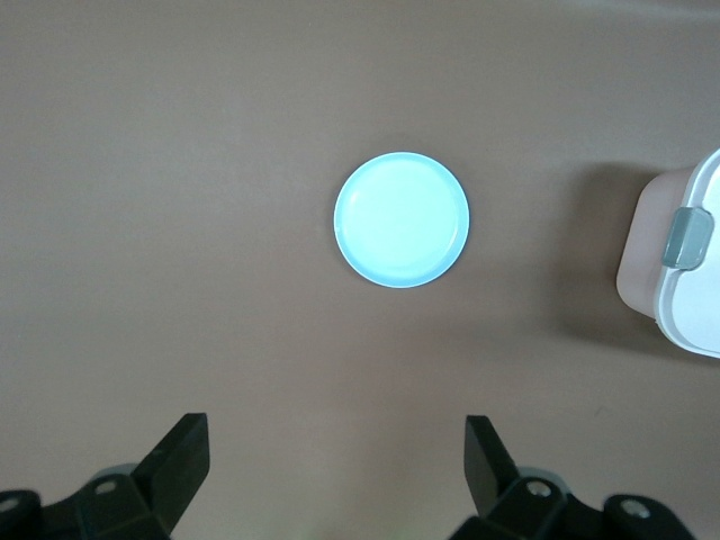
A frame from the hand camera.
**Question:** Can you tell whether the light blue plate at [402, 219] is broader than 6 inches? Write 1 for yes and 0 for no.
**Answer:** 1

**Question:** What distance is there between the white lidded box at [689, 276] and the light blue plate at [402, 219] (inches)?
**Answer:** 13.4

